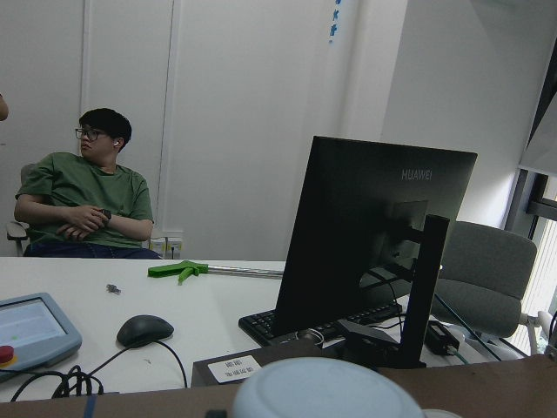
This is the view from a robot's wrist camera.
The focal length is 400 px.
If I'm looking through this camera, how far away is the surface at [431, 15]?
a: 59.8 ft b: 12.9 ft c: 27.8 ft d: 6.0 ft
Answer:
d
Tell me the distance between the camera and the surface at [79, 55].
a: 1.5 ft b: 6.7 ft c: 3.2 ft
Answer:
b
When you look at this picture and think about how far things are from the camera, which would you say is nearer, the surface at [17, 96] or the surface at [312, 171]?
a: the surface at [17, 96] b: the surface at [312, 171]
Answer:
b
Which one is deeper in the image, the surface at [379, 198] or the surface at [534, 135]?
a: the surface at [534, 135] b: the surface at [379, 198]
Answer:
a
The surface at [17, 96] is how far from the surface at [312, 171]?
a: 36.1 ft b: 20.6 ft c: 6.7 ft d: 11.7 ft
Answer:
c
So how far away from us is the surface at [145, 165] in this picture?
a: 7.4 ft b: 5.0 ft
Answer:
a
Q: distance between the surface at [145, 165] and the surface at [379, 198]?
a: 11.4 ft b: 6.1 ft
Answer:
b
